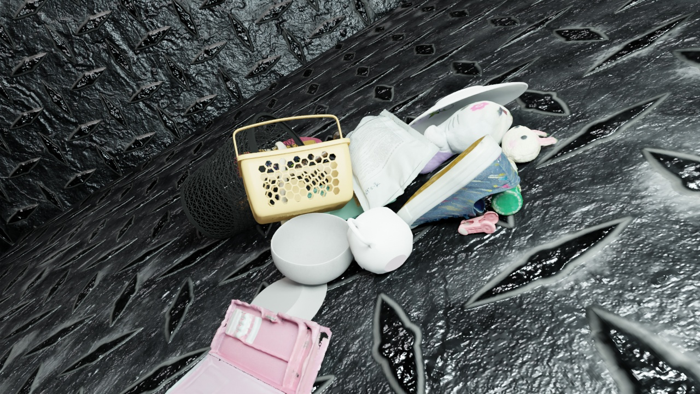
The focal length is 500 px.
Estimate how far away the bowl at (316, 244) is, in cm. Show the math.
Endpoints: (270, 250), (351, 251)
Actual span ≈ 12.9 cm
Span in the image = √((351 - 270)² + (251 - 250)²) = 81 px
Distance from the camera = focal length · actual span / span in the image = 500 · 12.9 / 81 = 79.6 cm
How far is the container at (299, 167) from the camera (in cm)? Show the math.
Endpoints: (241, 177), (350, 154)
Actual span ≈ 18.8 cm
Span in the image = √((350 - 241)² + (177 - 154)²) = 111 px
Distance from the camera = focal length · actual span / span in the image = 500 · 18.8 / 111 = 84.7 cm
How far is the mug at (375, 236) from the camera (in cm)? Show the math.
Endpoints: (379, 207), (379, 273)
Actual span ≈ 9.4 cm
Span in the image = 273 - 207 = 66 px
Distance from the camera = focal length · actual span / span in the image = 500 · 9.4 / 66 = 71.2 cm
